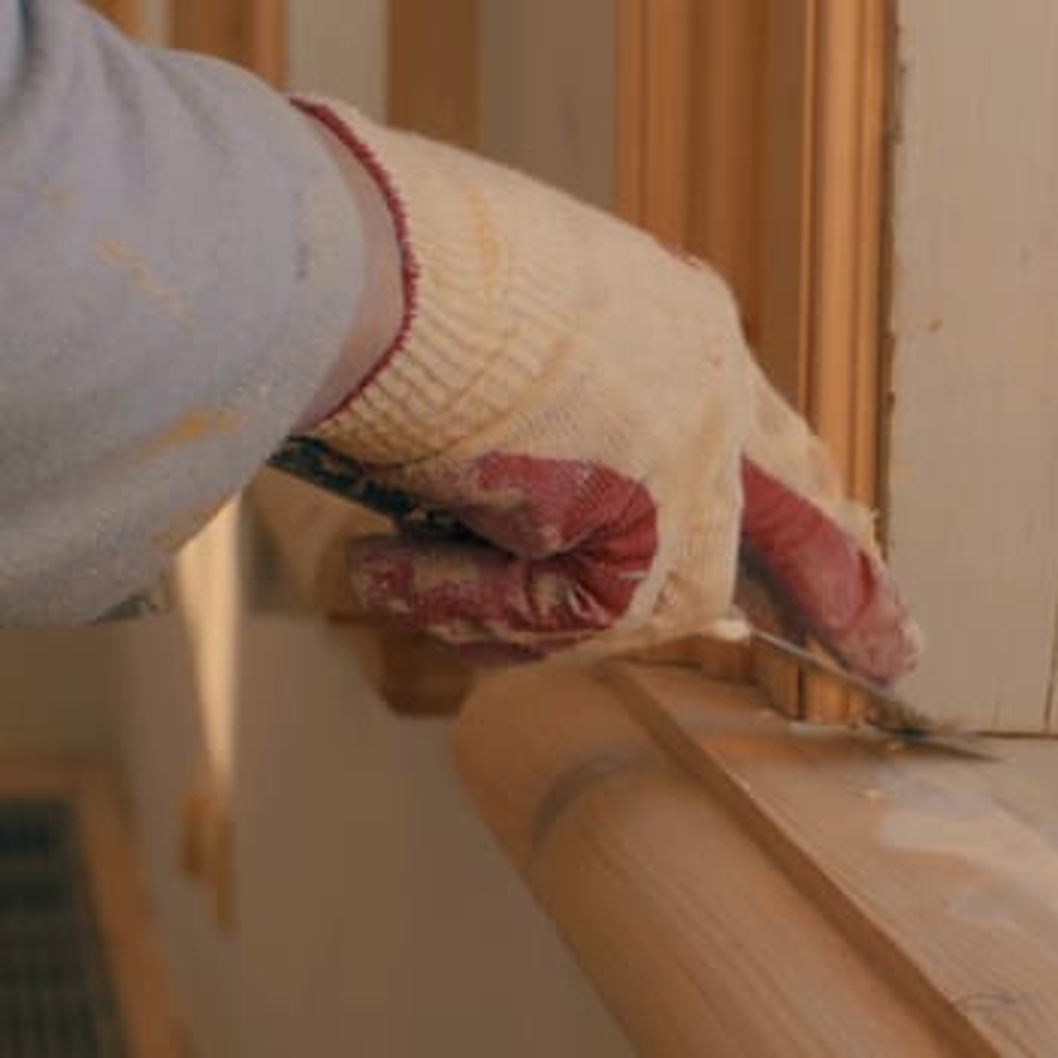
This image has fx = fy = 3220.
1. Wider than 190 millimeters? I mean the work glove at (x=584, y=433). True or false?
false
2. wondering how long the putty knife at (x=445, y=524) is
196 millimeters
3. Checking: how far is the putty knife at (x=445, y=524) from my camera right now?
837 millimeters
